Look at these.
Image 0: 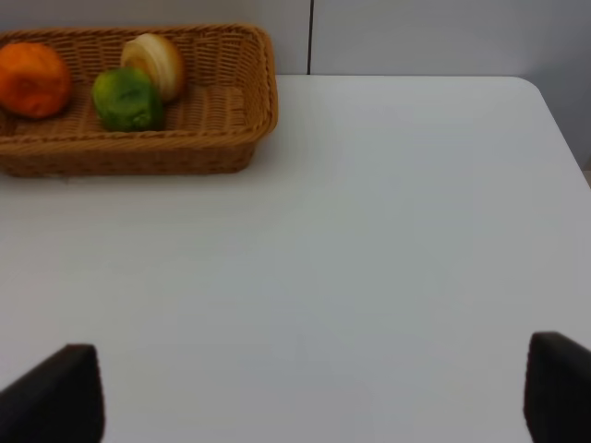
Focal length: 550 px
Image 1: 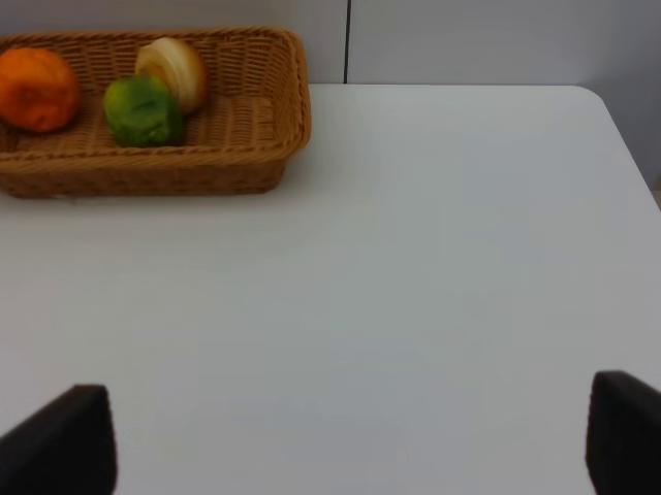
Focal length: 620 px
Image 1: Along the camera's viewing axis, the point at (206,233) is 52 cm out.
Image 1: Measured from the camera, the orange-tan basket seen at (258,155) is 49 cm away.
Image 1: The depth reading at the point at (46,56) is 54 cm.
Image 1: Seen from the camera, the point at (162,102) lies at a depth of 53 cm.
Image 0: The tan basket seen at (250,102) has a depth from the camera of 59 cm.
